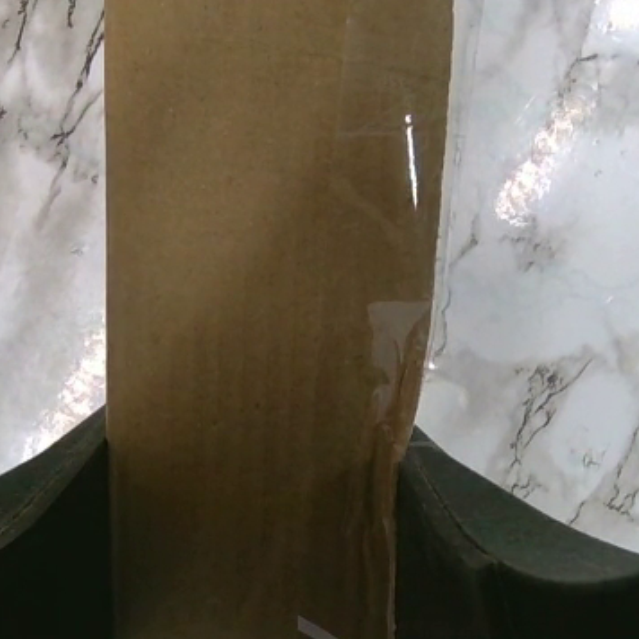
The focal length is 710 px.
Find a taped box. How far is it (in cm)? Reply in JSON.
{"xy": [279, 36], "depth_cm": 10.2}
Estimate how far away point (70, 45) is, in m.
0.193
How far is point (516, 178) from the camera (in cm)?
20.2
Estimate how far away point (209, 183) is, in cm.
10.6
